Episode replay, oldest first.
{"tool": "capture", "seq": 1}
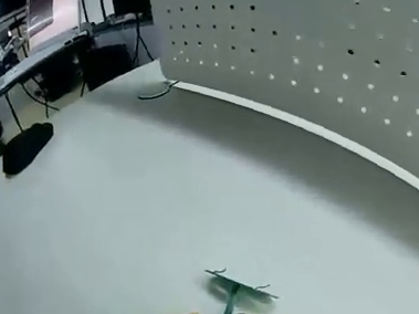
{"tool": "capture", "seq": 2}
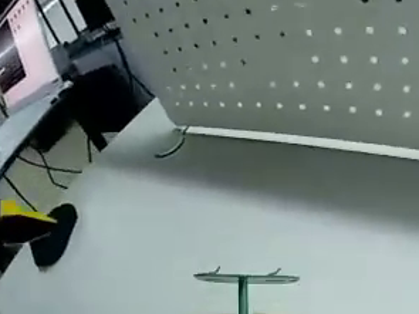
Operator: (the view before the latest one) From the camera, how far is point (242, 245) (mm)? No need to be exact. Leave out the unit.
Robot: 147
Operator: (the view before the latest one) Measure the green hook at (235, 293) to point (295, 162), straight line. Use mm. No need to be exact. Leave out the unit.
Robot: 132
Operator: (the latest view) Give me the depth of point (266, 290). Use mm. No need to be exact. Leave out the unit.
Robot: 211
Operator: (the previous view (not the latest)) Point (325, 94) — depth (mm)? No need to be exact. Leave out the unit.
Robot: 211
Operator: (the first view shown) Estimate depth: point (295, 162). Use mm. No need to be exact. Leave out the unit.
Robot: 207
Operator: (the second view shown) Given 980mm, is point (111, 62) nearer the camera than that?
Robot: no
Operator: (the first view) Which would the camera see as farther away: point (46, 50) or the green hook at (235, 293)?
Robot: point (46, 50)
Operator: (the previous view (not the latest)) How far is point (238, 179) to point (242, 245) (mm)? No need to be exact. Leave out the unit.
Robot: 62
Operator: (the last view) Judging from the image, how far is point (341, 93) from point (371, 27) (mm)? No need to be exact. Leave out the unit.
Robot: 71
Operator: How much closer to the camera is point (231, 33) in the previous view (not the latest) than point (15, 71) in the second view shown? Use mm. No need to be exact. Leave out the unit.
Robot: 372
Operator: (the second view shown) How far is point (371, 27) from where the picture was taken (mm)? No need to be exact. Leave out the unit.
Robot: 189
